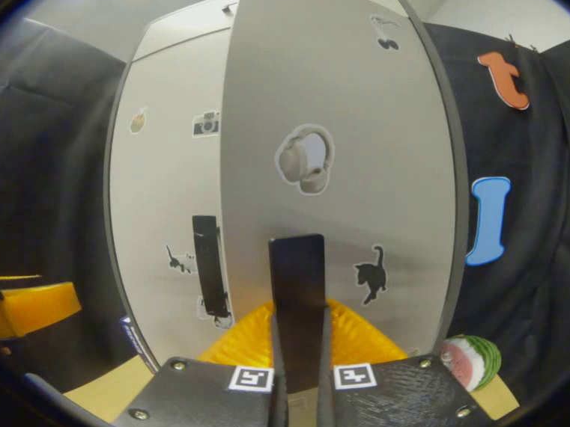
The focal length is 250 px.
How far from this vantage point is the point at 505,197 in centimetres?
35.1

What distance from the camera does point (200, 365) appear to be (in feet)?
0.227

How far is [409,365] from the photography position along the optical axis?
0.202 ft

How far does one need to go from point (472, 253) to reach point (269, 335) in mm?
514

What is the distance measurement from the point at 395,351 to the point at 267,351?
5.6cm

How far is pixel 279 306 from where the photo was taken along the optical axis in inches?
5.02

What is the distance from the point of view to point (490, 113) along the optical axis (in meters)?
0.331

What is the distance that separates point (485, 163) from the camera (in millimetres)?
359

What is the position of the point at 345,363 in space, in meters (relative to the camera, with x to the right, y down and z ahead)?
(0.023, 0.070, 0.078)

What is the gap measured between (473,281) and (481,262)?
0.188 feet

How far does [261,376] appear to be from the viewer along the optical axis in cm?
6.6

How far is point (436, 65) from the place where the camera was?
14.4 cm

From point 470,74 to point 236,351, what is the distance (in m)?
0.660

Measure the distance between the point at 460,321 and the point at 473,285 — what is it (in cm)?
12.9

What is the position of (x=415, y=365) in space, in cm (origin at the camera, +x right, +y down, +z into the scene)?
(4.6, 6.4, 6.1)

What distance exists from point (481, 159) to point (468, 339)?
0.441 metres

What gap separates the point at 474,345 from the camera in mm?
294

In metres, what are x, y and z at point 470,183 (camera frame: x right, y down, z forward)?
(0.379, -0.065, 0.379)
